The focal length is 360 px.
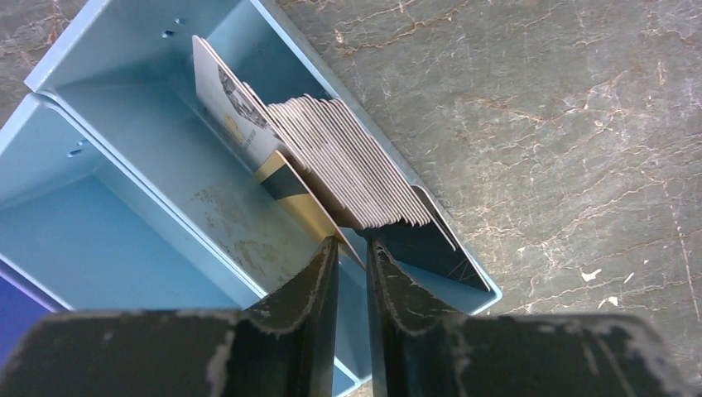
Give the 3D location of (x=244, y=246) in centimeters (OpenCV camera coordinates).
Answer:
(-4.6, 1.9, 14.7)

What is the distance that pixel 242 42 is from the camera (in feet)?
0.577

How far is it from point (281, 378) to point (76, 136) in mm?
165

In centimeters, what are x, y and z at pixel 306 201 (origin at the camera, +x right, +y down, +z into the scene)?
(-2.1, 0.1, 14.7)

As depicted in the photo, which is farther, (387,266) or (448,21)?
(448,21)

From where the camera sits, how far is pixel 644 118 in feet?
0.587

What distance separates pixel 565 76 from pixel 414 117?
76 millimetres

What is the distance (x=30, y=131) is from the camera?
125 mm

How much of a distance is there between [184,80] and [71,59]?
0.067 m

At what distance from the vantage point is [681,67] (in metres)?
0.169

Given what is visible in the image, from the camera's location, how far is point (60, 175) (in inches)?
6.81

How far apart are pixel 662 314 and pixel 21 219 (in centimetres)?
35.0

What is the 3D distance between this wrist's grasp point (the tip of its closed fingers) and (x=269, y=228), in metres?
0.045

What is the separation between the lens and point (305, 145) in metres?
0.119

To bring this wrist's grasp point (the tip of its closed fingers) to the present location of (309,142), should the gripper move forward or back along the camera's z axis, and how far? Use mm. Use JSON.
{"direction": "back", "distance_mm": 31}

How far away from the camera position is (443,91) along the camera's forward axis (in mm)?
180

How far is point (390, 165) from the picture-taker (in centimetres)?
11.9

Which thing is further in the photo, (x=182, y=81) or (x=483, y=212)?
(x=483, y=212)

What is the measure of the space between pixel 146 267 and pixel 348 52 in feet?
0.515

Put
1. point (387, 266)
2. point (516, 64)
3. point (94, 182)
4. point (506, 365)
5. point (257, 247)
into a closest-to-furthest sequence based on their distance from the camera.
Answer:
point (506, 365), point (387, 266), point (257, 247), point (516, 64), point (94, 182)

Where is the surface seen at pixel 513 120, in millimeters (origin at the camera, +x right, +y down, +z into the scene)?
(81, -41, 183)

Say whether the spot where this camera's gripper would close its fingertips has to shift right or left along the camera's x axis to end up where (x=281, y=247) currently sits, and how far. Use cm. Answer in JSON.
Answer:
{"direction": "left", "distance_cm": 3.3}

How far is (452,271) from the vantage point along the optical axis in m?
0.144

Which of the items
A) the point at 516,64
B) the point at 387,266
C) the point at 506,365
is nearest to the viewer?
the point at 506,365

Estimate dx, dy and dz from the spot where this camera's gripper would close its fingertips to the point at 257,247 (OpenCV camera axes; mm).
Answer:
(-41, 2, 4)

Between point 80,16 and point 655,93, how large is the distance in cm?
23.9

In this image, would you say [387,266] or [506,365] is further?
[387,266]
